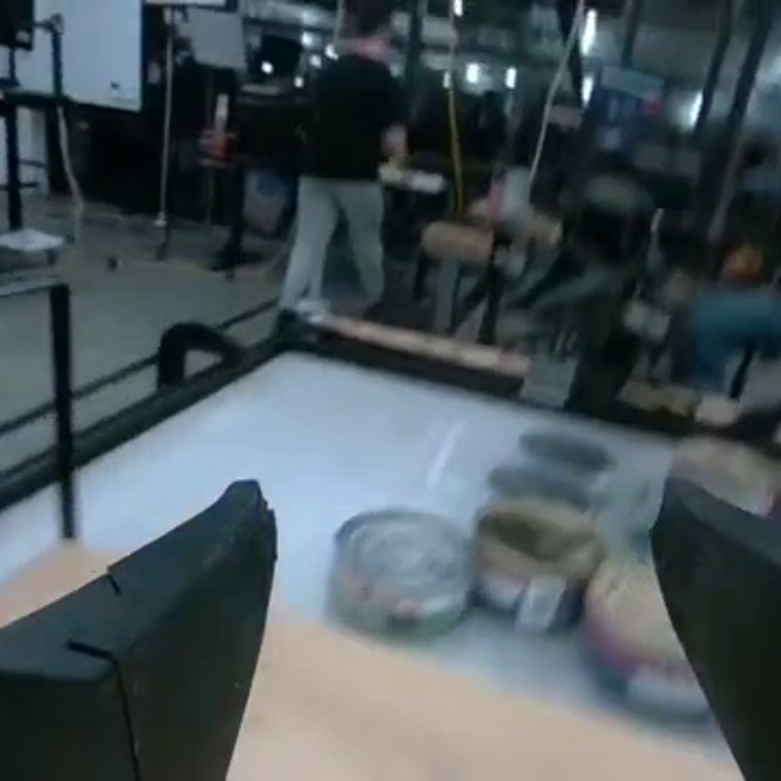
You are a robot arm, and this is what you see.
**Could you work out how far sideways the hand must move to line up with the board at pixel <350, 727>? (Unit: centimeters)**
Approximately 3 centimeters left.

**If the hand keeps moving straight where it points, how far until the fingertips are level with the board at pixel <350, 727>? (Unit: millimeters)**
118 millimeters in the pointing direction.

